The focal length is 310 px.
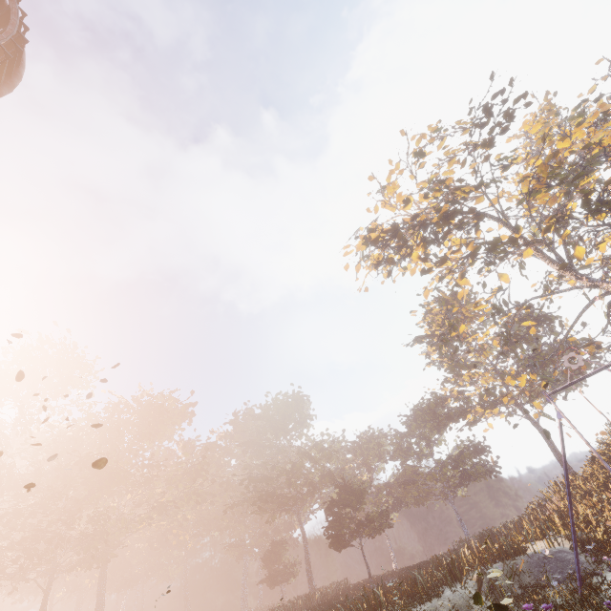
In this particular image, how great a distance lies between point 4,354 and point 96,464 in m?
60.2

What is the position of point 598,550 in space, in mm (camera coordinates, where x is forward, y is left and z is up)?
(14094, -13499, -11297)

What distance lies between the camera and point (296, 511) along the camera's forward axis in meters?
45.3

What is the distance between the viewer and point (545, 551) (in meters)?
14.5

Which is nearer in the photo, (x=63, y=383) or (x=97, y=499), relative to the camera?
(x=97, y=499)

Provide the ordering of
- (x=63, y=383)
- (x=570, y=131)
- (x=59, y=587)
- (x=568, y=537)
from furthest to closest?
1. (x=59, y=587)
2. (x=63, y=383)
3. (x=570, y=131)
4. (x=568, y=537)

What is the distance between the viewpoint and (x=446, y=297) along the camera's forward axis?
161 ft

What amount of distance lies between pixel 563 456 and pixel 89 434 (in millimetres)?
56435

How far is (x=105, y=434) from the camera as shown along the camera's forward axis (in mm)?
46062

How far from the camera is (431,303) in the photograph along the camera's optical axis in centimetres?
5091

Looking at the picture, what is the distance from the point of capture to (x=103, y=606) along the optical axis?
40312 millimetres

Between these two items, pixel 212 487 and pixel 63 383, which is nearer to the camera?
pixel 63 383

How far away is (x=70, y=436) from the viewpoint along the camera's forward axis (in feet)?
140

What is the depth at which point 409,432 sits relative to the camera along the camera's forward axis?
46.8m

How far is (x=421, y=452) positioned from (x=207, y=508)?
43.5 m

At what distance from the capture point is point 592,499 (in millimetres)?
20953

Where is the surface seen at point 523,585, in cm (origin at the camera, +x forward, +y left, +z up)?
(1362, -972, -1249)

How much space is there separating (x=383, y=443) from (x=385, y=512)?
23726mm

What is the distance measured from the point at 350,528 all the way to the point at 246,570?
4158 centimetres

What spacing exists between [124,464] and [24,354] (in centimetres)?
2396

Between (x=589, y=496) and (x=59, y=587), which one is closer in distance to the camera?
(x=589, y=496)

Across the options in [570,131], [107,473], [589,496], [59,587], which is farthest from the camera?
[59,587]

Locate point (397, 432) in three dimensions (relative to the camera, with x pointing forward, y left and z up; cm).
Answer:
(4722, -1424, -1970)
